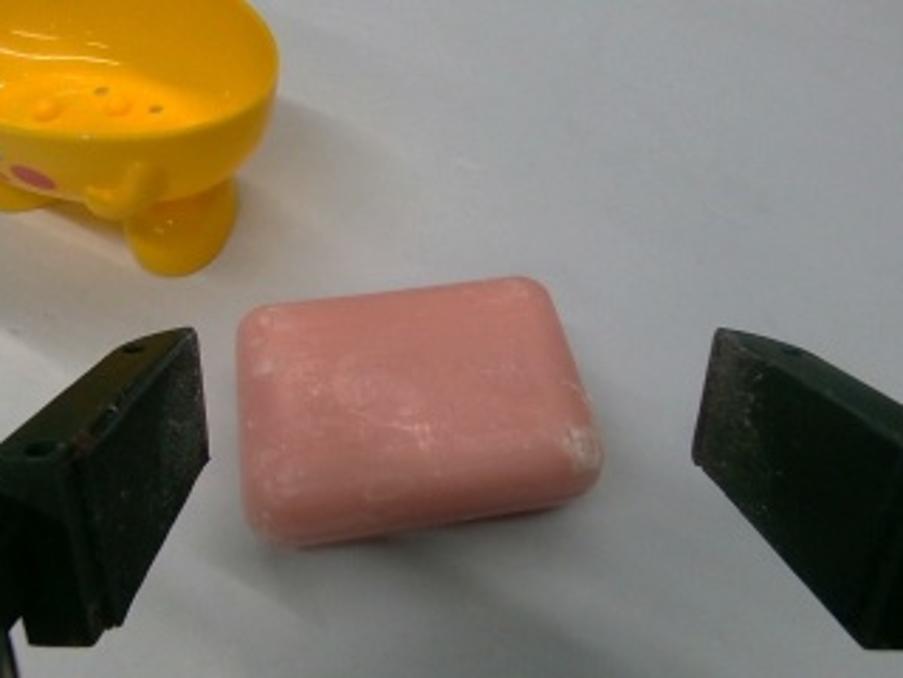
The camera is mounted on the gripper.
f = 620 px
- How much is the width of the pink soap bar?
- Approximately 7.4 cm
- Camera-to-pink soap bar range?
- Approximately 13.1 cm
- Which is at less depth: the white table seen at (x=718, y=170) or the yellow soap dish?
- The yellow soap dish
